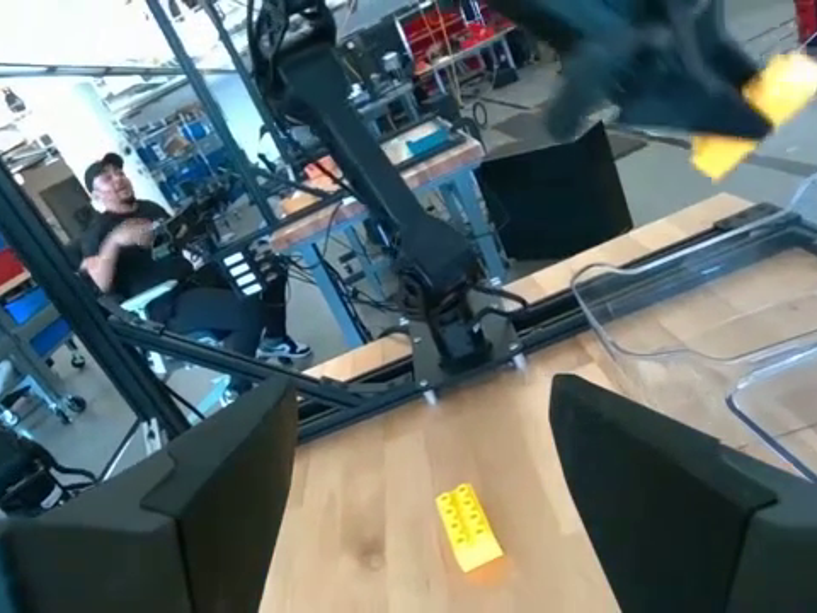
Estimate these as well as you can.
Along whichever side is longest, how long is the yellow block at <474, 542>? Roughly is fine. 62 mm
Looking at the picture, what's the actual width of the yellow block at <474, 542>? Roughly is fine. 32 mm
What's the depth to the yellow block at <474, 542>? Roughly is fine. 399 mm
